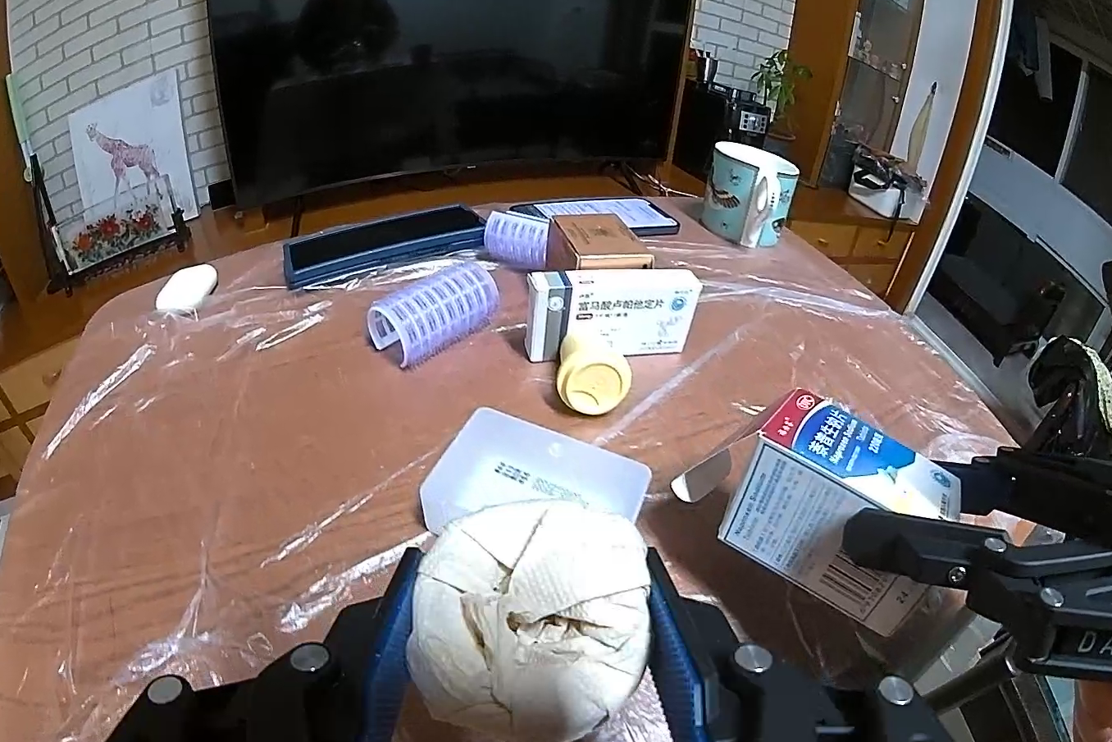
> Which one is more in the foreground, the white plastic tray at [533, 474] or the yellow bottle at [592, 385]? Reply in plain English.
In this photo, of the white plastic tray at [533, 474] and the yellow bottle at [592, 385], the one closer to the camera is the white plastic tray.
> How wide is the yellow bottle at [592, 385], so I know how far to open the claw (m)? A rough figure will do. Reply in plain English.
To fit around the yellow bottle at [592, 385], the fingers should spread 0.04 meters.
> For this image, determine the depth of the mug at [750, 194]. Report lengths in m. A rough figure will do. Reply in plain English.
The camera is separated from the mug at [750, 194] by 0.37 meters.
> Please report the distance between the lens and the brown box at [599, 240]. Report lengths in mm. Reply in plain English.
Measured from the camera, the brown box at [599, 240] is 266 millimeters away.
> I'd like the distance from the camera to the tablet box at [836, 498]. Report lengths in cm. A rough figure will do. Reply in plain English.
The tablet box at [836, 498] lies at roughly 13 centimeters from the camera.
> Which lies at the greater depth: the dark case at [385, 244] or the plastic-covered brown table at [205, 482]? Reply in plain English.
Of the dark case at [385, 244] and the plastic-covered brown table at [205, 482], the camera is farther from the dark case.
